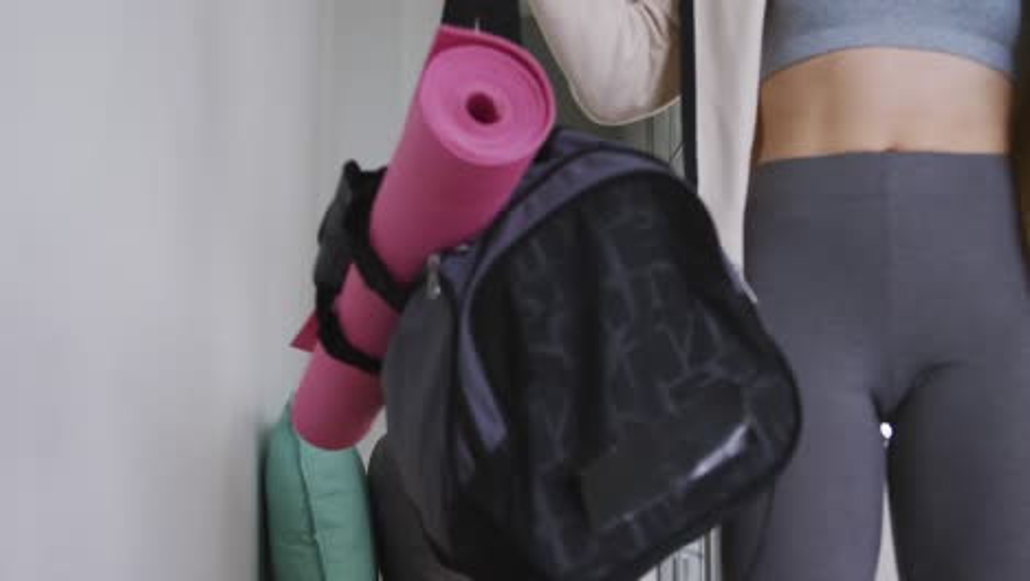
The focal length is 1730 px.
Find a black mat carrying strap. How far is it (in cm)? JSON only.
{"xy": [344, 254], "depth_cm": 196.0}
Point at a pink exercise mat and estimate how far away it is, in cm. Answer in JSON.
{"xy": [430, 207], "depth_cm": 176.2}
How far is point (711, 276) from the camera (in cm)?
188.5
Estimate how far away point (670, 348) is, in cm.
183.8
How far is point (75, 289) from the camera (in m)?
1.973
